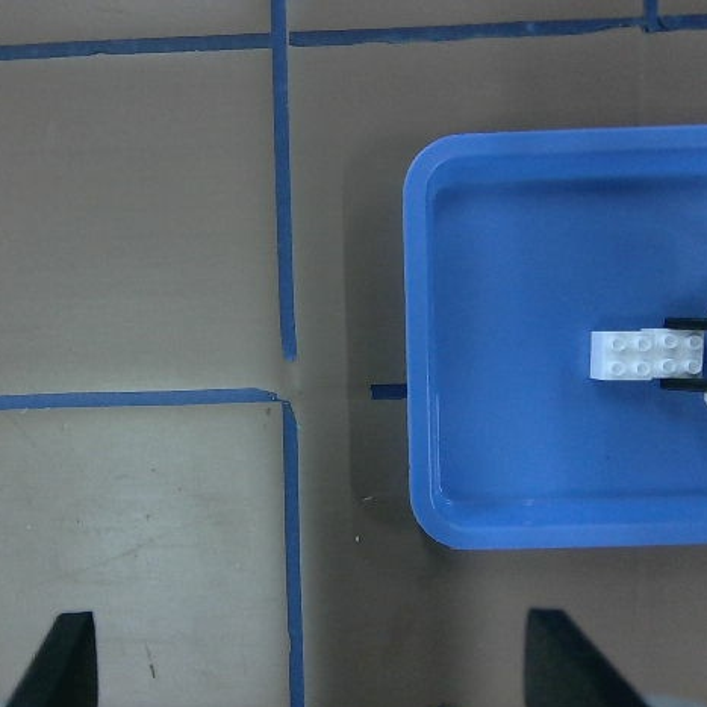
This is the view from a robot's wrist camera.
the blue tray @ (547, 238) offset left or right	Right by 17.8 cm
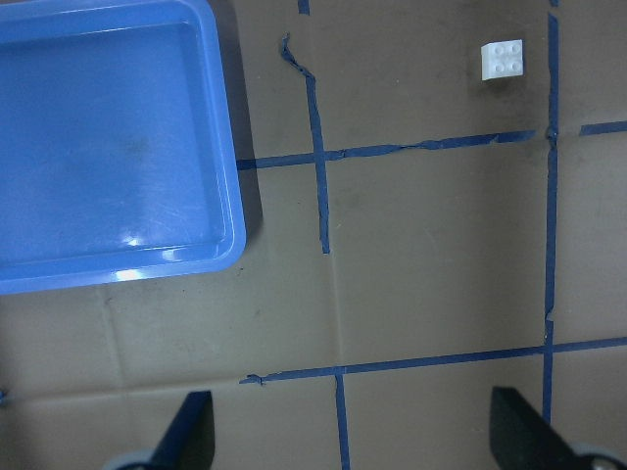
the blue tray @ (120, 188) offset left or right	Left by 21.2 cm
